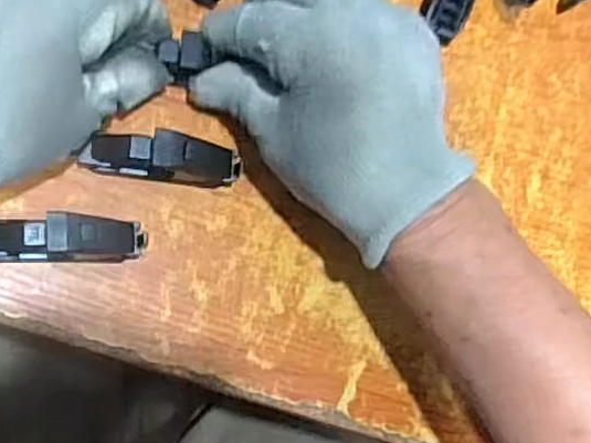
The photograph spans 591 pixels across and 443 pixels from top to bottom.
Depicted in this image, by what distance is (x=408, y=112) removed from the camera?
1.005ft

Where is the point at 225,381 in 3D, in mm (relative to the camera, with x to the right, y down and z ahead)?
(-34, 76, 336)

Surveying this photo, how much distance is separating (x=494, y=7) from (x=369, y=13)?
0.511 ft

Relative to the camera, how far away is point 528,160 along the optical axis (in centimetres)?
41.9

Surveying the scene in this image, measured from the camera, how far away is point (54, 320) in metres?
0.311

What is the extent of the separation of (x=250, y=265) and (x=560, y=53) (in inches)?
8.40

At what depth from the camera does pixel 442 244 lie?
0.308 metres

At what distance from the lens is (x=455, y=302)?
305 mm

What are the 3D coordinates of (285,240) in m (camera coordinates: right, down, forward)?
(-0.007, 0.010, 0.361)

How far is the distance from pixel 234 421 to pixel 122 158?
0.223 meters

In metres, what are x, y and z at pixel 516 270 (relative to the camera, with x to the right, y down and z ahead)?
(0.082, 0.020, 0.308)

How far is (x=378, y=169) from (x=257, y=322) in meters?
0.096

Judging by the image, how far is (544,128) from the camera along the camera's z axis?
428 millimetres

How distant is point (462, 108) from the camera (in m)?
0.413

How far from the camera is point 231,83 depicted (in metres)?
0.337

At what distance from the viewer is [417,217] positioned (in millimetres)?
306

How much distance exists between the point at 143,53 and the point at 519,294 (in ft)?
0.621
